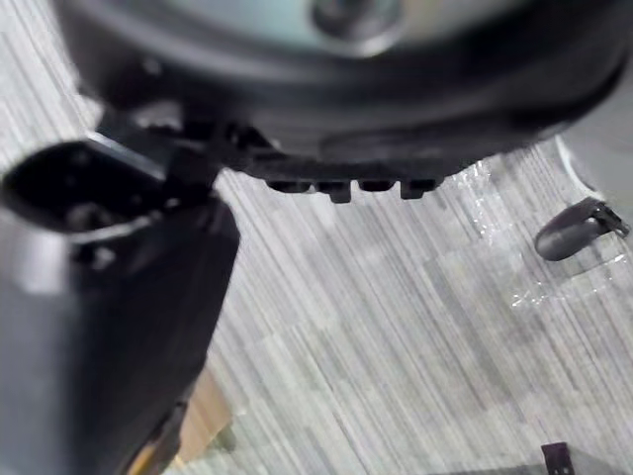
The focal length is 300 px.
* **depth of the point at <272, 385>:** 105.7 centimeters
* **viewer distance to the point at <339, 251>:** 79.3 centimeters
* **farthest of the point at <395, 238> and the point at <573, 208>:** The point at <395, 238>
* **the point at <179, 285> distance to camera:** 6.5 centimeters
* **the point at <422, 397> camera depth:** 81.7 centimeters
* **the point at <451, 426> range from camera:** 80.6 centimeters
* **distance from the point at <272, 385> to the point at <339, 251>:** 59.3 centimeters
